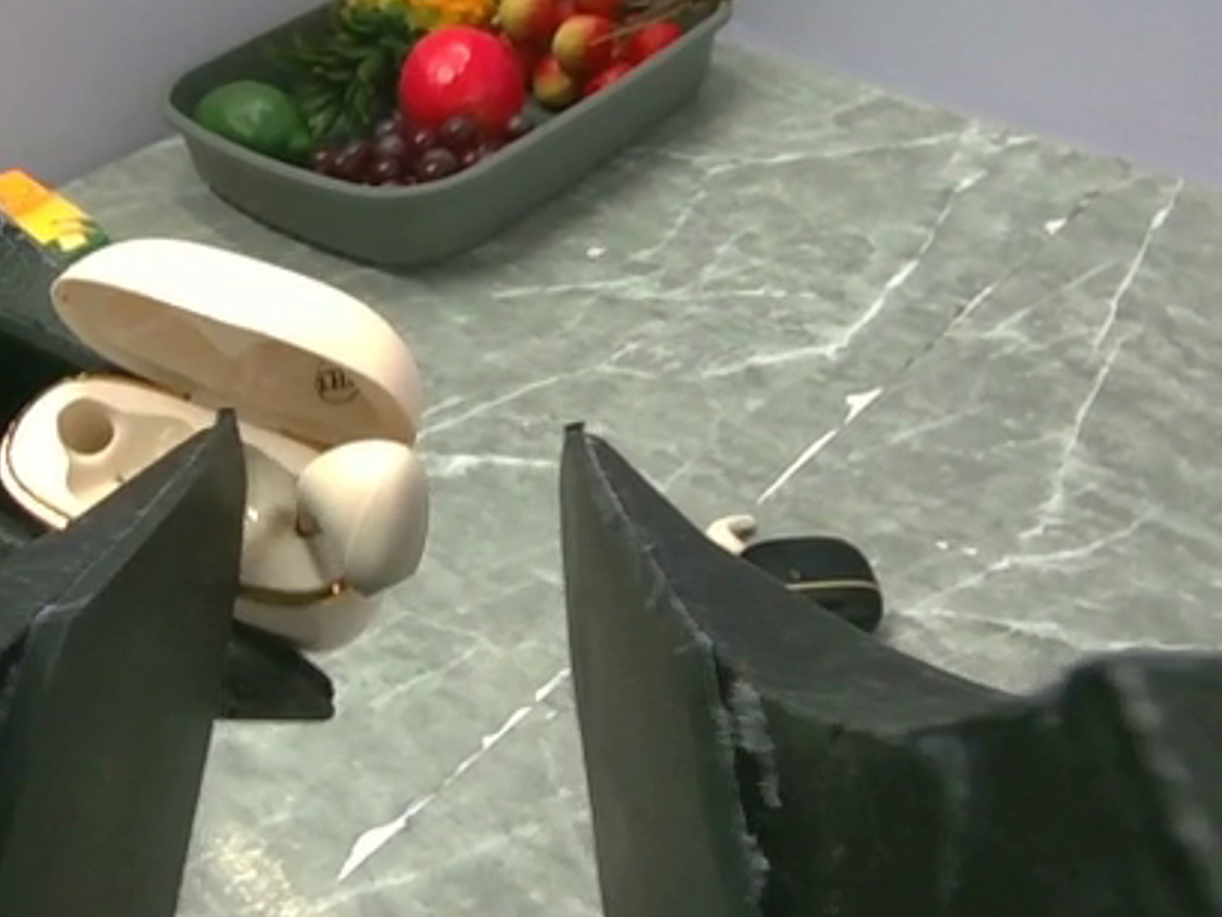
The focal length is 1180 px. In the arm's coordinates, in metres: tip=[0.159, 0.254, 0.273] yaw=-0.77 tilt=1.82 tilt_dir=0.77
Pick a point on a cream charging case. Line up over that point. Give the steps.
Cream charging case: at (214, 331)
Spot straight below the gripper: (396, 463)
Gap right in the image ~ -0.022 m
Gap up in the image ~ 0.012 m
Image right, in the arm's axes = (cos(yaw), sin(yaw)) = (cos(-0.77), sin(-0.77)) = (0.718, -0.696)
Image up, in the arm's axes = (-sin(yaw), cos(yaw)) = (0.696, 0.718)
Move = gap right * image right + gap up * image up = -0.022 * (0.718, -0.696) + 0.012 * (0.696, 0.718) = (-0.007, 0.024) m
Goal = tip + move = (0.159, 0.254) + (-0.007, 0.024) = (0.152, 0.278) m
Length of the move = sqrt((-0.007)**2 + 0.024**2) = 0.025 m
Lined up before the move (within 0.02 m)? 0.025 >= 0.02, so no
